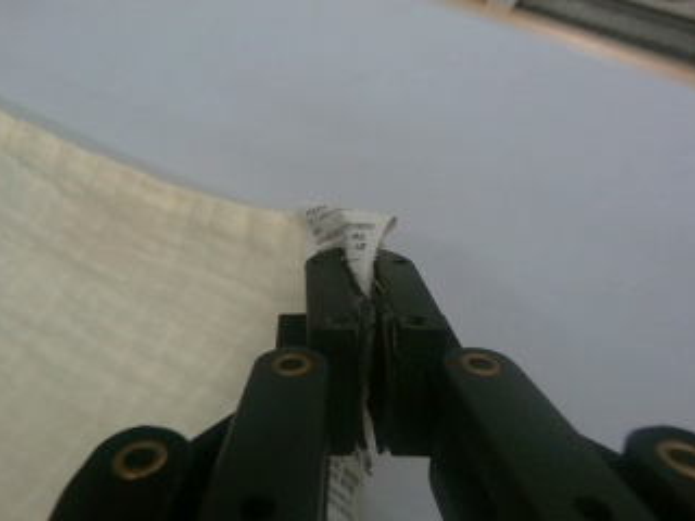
I need to know which of the cloth at pixel (51, 326) and the spot at pixel (570, 131) is farther from the camera. spot at pixel (570, 131)
Tell me how far into the scene the spot at pixel (64, 24) sits, measured from the camera. (Unit: millimeters) Digits only. 199
Using depth, how far is the spot at pixel (64, 24) from the cloth at pixel (51, 326) in millimeters? Digits only. 144
Which of these two is further from the camera: the spot at pixel (161, 244), the spot at pixel (124, 109)? spot at pixel (124, 109)
Depth of the spot at pixel (585, 229) from the viewer in millimeters? Digits only. 165
Where along the depth axis is the spot at pixel (155, 233), counting from the camera in millimeters? Digits only. 153
What is the depth value of the spot at pixel (192, 181) in millimeters? Digits only. 165
